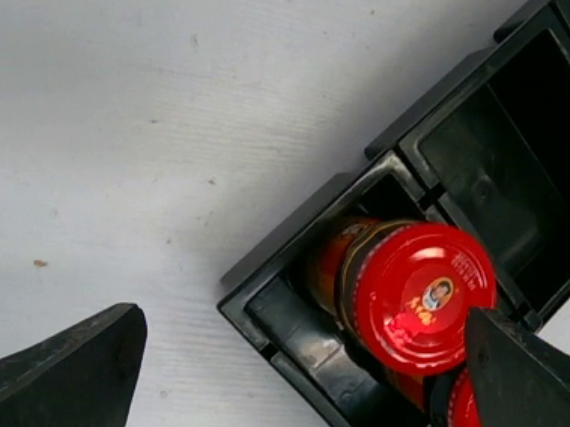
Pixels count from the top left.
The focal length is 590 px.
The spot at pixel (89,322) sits 13.0 centimetres from the camera.
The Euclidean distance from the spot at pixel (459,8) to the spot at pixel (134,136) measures 22.4 centimetres.
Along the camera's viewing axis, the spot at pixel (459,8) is 39.0 centimetres out.
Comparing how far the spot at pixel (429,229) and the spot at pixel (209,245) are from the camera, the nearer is the spot at pixel (429,229).
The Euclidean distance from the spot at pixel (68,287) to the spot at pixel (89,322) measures 22.6 centimetres.
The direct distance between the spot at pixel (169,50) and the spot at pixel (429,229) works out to 19.0 centimetres.
